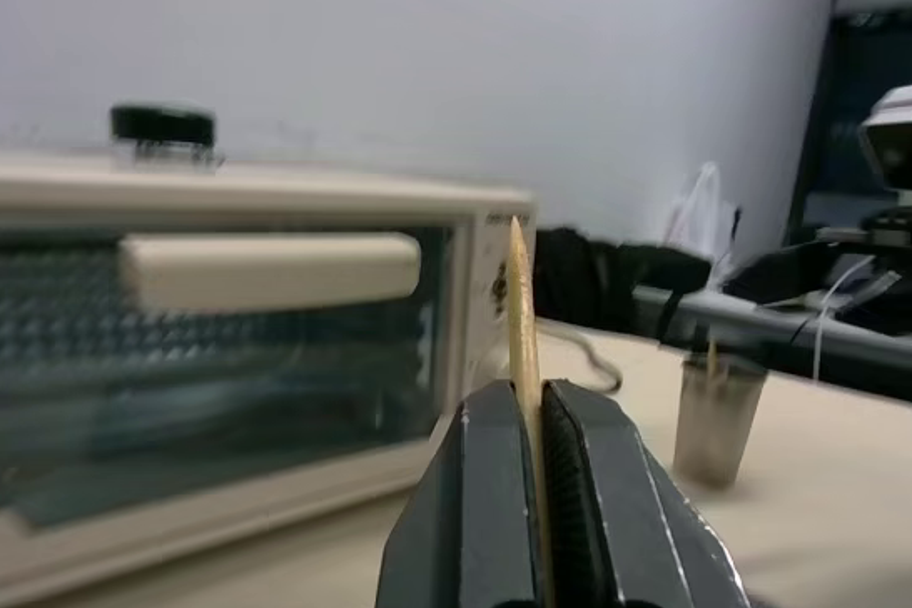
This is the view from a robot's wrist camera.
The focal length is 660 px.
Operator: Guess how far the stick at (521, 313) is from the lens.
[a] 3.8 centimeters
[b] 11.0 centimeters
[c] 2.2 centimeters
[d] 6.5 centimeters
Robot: b
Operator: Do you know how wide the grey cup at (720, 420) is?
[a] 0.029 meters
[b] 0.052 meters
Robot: b
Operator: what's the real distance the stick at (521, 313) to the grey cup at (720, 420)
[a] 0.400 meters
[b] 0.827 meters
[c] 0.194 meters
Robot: a
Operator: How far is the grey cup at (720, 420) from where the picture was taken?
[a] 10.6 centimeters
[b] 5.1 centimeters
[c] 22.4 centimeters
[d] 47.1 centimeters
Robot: d
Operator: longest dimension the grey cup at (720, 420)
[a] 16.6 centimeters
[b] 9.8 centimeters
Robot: b
